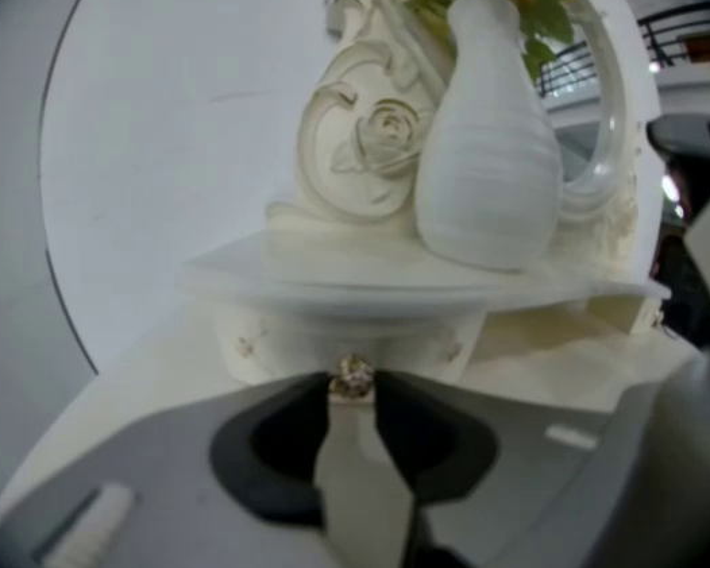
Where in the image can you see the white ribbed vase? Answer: (485,145)
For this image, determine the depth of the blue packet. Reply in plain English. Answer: There isn't a blue packet in this view.
